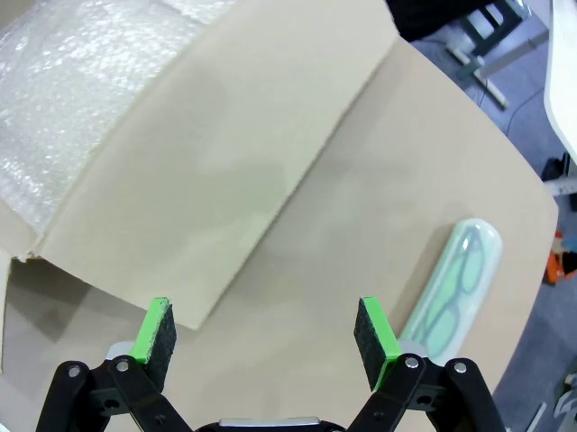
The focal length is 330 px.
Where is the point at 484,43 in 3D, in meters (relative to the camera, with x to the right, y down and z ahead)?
(1.082, -0.994, 1.378)

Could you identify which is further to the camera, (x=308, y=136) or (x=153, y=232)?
(x=308, y=136)

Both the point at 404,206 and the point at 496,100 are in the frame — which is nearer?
the point at 404,206

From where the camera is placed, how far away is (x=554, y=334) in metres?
1.50

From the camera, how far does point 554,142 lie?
1.62 meters

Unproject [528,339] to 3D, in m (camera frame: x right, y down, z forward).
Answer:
(1.379, 0.672, 1.429)

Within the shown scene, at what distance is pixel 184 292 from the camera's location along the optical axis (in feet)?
0.68

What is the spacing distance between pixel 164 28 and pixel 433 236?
0.33m

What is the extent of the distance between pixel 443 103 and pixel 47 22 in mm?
439

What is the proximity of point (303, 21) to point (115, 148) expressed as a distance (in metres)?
0.16

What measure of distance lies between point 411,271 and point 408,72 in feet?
0.70

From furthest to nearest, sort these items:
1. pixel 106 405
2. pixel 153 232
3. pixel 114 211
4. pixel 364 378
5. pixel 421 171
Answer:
pixel 421 171 → pixel 364 378 → pixel 153 232 → pixel 114 211 → pixel 106 405

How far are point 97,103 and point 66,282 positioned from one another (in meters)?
0.15

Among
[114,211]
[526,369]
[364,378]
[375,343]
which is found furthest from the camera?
[526,369]

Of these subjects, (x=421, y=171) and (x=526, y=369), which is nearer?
(x=421, y=171)

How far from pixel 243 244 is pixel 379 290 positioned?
0.438ft

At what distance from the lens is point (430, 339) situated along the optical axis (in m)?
0.27

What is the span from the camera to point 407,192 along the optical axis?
0.980 ft

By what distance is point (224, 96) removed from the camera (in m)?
0.18

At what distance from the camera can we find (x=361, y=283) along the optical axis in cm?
28.1

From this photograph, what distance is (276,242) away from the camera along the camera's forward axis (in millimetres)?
266

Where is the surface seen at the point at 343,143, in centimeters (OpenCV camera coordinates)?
(5.0, -7.2, 28.7)

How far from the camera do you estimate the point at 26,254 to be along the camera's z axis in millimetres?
133
